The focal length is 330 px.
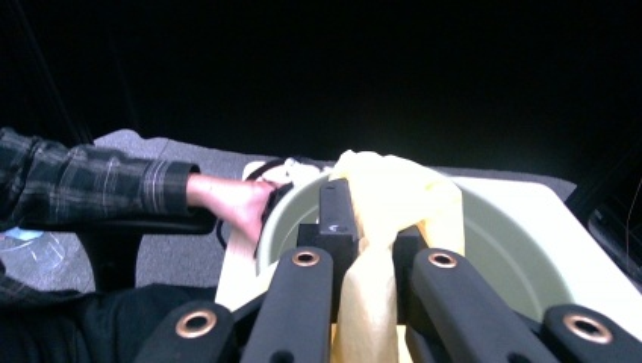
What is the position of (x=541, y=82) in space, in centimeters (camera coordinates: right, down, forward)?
(81.3, -36.5, 120.3)

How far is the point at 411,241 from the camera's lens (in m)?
0.083

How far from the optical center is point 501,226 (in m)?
0.281

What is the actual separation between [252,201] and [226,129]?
3.231ft

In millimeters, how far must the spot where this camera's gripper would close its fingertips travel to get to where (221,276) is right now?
352

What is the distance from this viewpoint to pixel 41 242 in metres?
1.139

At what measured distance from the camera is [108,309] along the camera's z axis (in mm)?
454

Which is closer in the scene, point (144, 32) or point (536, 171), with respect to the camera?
point (144, 32)

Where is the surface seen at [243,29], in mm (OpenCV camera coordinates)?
(-252, -495, 1067)

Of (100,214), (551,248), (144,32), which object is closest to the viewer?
(100,214)

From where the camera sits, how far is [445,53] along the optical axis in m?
1.123

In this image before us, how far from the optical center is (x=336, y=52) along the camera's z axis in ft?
3.658

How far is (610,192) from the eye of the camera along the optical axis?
1.416 m

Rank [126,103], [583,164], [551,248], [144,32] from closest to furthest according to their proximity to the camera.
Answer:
[551,248] → [144,32] → [126,103] → [583,164]

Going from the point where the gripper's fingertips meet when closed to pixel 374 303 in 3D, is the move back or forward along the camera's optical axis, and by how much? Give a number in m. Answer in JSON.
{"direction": "back", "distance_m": 0.038}

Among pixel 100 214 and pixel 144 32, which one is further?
pixel 144 32

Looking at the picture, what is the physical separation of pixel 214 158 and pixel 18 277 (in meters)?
0.801

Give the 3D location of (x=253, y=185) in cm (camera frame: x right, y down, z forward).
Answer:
(-8.5, 0.5, 42.0)

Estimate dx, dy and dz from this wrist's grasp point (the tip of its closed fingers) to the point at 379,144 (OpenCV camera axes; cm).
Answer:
(23.6, -16.1, 126.1)

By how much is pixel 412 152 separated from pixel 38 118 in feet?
4.444

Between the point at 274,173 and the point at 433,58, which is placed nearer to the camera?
the point at 274,173

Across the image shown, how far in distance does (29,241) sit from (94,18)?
78.7cm

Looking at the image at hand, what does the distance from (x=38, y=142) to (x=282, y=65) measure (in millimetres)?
838

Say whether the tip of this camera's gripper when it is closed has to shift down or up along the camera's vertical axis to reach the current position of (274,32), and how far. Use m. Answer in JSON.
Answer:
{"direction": "up", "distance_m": 0.494}

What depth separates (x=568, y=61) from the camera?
45.33 inches

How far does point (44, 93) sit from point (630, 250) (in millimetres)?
2266

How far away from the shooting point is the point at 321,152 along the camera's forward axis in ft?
4.583
